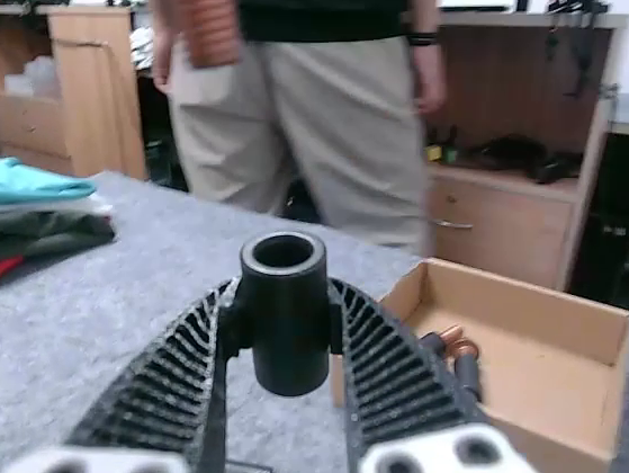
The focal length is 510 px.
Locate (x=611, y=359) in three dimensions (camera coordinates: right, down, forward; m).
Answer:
(0.199, 0.082, 0.344)

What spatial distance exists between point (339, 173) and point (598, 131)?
0.466 metres

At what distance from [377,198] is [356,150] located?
3.41 inches

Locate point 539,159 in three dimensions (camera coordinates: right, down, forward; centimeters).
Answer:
(43.2, -14.8, 97.3)

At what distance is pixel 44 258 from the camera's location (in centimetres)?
49.0

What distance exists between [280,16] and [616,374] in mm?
606

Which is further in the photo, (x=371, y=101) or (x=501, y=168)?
(x=501, y=168)

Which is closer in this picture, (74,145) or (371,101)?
(371,101)

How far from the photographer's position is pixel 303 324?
0.120m

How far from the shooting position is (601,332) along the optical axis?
346 mm

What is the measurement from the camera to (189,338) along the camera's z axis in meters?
0.108

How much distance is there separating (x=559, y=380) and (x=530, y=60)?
0.772m

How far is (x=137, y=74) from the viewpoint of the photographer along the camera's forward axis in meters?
1.596

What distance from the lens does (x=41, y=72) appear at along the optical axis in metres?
1.507

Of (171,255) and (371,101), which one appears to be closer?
(171,255)

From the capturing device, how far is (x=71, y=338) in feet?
1.229

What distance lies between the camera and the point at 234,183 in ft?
2.762

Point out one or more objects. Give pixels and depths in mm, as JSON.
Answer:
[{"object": "sleeve", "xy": [282, 312], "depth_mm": 117}]
